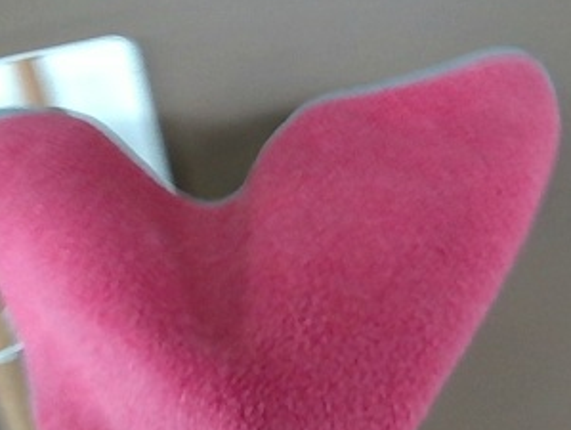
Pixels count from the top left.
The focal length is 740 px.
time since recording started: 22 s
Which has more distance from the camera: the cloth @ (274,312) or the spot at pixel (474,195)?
spot at pixel (474,195)
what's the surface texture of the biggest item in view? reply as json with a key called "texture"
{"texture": "fuzzy"}
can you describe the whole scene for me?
a big pink fuzzy piece of fabric with a pale grey edge fills most of the view, with a deep dip in its top edge. behind it on the left is a white object with rounded corners and a tan strip on it. the background is a plain, blurry brownish-grey surface.
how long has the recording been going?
it's been going for 22 seconds.
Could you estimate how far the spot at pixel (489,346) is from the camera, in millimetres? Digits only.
470
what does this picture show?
a close-up of a soft pink item with a light grey edge, in front of a white object and a brownish-grey background.
